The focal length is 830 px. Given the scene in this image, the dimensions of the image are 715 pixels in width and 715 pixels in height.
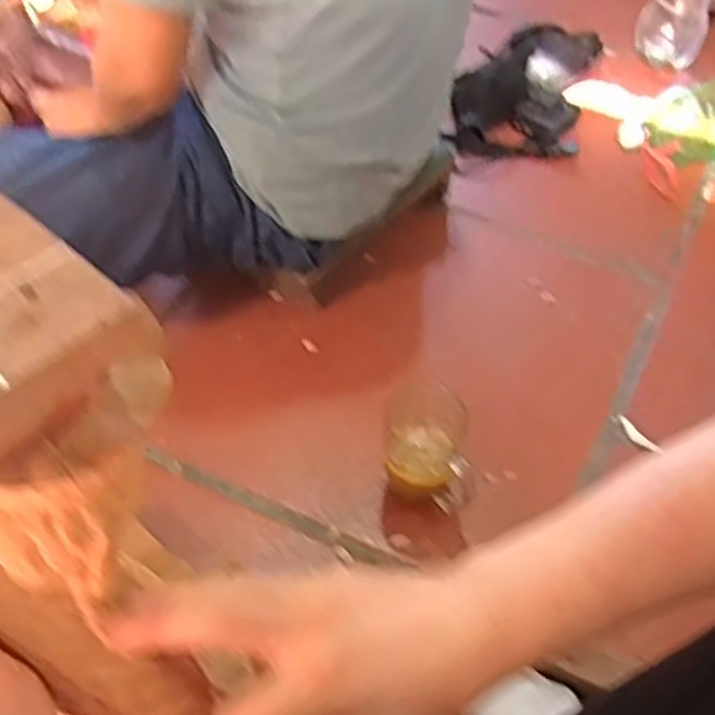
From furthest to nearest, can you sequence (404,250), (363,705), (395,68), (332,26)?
(404,250), (395,68), (332,26), (363,705)

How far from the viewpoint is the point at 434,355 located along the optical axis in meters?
0.930

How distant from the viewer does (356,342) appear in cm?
95.0

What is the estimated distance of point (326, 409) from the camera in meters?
0.904

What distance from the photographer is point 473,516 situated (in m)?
0.808

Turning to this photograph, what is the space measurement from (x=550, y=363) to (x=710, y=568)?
0.634 m

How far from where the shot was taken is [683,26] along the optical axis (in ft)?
4.410

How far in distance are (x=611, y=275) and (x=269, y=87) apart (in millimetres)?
497

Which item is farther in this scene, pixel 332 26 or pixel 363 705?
pixel 332 26

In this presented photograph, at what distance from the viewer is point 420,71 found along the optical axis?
33.32 inches

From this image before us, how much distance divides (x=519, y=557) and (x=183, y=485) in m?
0.537

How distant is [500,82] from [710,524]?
1018mm

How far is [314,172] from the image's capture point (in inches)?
33.46

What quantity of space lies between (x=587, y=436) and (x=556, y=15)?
112.4 cm

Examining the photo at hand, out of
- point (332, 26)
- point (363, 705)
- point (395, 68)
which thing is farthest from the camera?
point (395, 68)

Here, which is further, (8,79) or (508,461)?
(8,79)

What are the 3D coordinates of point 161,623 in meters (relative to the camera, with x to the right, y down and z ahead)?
(-0.079, 0.108, 0.325)

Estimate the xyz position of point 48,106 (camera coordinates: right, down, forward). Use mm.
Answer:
(-387, -309, 1080)

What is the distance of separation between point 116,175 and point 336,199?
8.50 inches

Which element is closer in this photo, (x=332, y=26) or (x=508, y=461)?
(x=332, y=26)

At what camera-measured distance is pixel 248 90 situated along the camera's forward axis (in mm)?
813

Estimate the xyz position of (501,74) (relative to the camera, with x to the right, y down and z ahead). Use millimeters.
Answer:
(208, -401, 1239)

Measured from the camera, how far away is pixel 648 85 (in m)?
1.376
